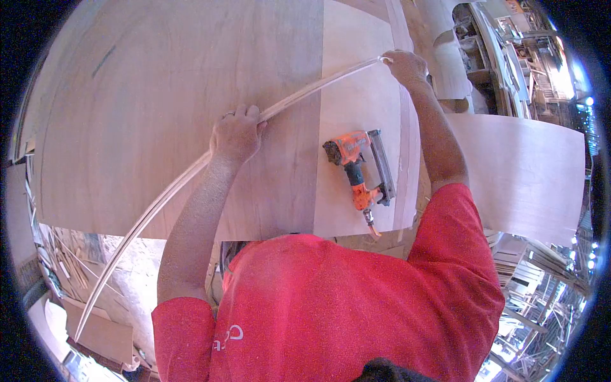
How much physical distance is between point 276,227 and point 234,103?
1.025ft

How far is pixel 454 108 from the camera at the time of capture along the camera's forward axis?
1.575 meters

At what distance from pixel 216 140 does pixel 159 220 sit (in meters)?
0.249

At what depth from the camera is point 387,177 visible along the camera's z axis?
515 millimetres

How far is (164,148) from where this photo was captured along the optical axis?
358mm

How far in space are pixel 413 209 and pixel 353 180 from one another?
0.294 meters

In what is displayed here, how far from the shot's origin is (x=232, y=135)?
345 mm

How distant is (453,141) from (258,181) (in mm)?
433

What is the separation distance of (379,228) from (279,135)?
15.93 inches

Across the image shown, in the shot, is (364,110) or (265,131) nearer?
(265,131)

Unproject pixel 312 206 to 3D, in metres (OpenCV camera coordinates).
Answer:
(0.016, 0.020, 0.494)

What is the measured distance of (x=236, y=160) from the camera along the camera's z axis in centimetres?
34.9

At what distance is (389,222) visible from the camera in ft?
1.908

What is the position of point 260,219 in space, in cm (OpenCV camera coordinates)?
(-11.1, 5.1, 46.4)

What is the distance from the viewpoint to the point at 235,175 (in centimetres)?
35.1

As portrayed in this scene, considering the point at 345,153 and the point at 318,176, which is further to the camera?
the point at 318,176

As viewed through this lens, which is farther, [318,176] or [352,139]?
[318,176]

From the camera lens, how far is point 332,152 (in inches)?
17.37

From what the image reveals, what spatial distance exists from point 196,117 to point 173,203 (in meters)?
0.207

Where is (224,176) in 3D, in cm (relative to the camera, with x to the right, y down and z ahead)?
(-14.3, -3.8, 32.2)

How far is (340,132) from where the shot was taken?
48.4cm
